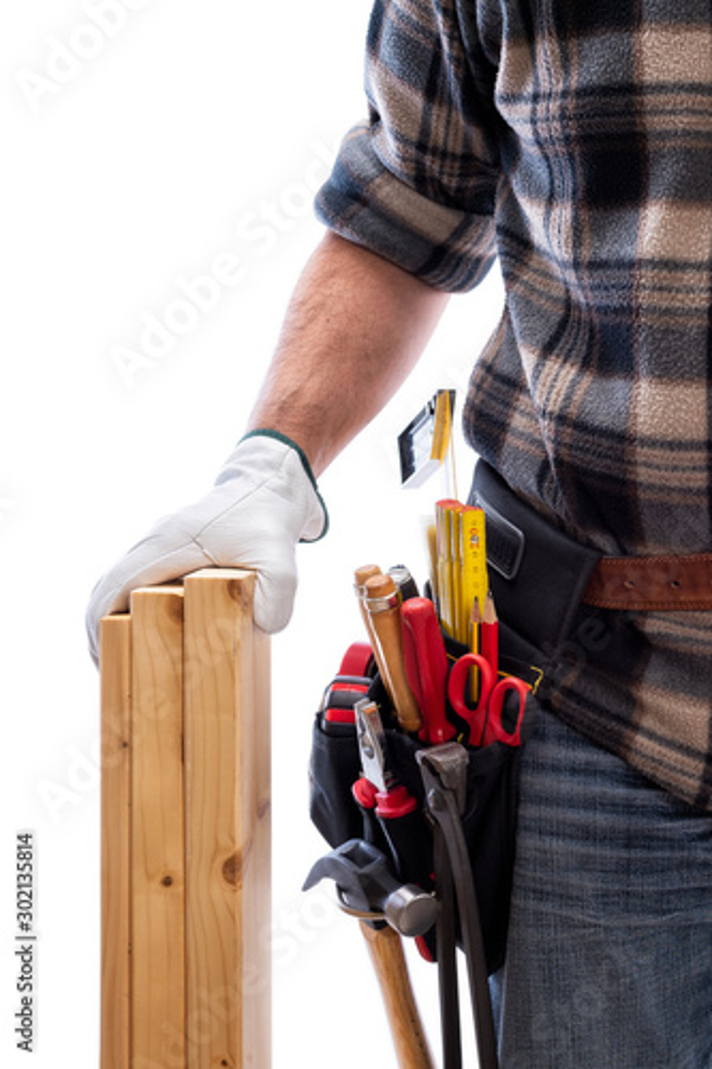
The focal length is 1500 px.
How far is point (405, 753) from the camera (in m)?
1.144
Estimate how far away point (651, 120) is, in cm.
104.0
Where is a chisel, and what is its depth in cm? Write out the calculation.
Pixel: (392, 646)
Edge pixels: (375, 576), (411, 730)
Size in the image = √((411 − 375)² + (730 − 576)²) = 158 px
Actual size ≈ 11.7 cm
Distance = focal length × actual size / size in the image = 1500 × 11.7 / 158 = 111.1 cm
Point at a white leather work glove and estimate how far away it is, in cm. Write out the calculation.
Pixel: (229, 533)
Edge pixels: (86, 621), (315, 482)
Size in the image = √((315 − 86)² + (621 − 482)²) = 268 px
Actual size ≈ 21.5 cm
Distance = focal length × actual size / size in the image = 1500 × 21.5 / 268 = 120.3 cm
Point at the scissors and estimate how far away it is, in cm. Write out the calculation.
Pixel: (486, 702)
Edge pixels: (460, 657), (512, 745)
Size in the image = √((512 − 460)² + (745 − 657)²) = 102 px
Actual size ≈ 7.6 cm
Distance = focal length × actual size / size in the image = 1500 × 7.6 / 102 = 111.8 cm
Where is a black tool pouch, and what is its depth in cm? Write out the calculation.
Pixel: (418, 826)
Edge pixels: (319, 715), (507, 881)
Size in the image = √((507 − 319)² + (881 − 715)²) = 251 px
Actual size ≈ 19.4 cm
Distance = focal length × actual size / size in the image = 1500 × 19.4 / 251 = 115.9 cm
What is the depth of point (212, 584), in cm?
108.9
